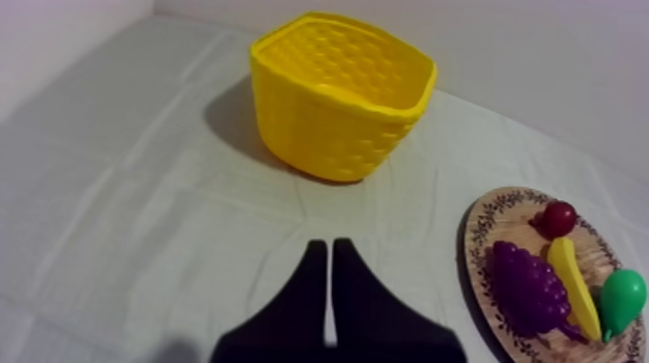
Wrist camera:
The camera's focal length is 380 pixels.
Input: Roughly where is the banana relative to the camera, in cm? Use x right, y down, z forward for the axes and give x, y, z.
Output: (28.6, 8.7, 37.5)
